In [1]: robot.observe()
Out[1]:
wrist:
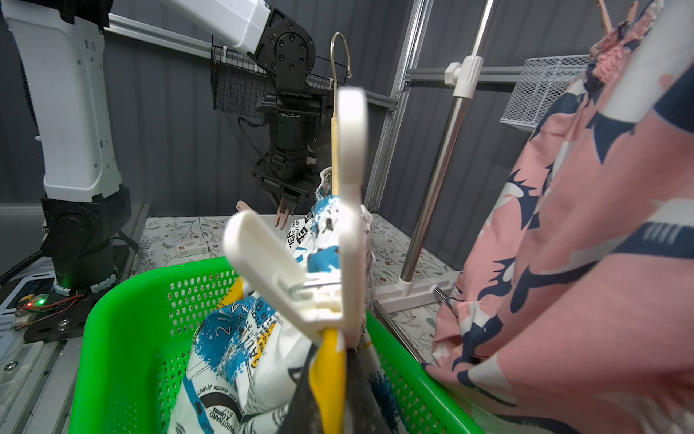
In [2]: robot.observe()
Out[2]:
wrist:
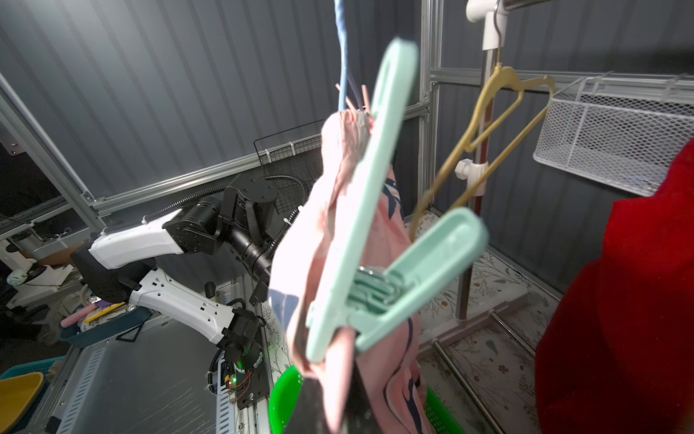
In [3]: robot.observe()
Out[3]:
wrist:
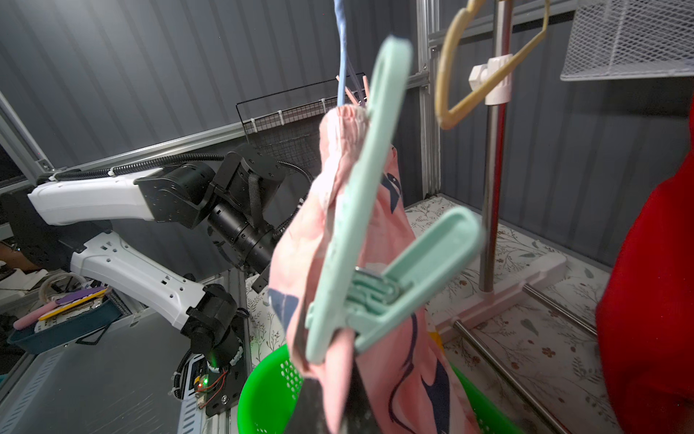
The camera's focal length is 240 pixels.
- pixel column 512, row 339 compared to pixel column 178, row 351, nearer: pixel column 512, row 339
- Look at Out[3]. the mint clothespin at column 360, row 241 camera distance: 62 millimetres
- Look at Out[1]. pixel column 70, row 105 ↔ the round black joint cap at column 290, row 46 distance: 247 millimetres
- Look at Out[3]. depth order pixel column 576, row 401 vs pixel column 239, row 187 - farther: pixel column 576, row 401
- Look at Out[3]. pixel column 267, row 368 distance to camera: 369 millimetres
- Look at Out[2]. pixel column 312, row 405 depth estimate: 61 millimetres
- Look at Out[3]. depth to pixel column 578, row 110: 501 millimetres
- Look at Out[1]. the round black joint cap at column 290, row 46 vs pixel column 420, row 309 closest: the round black joint cap at column 290, row 46
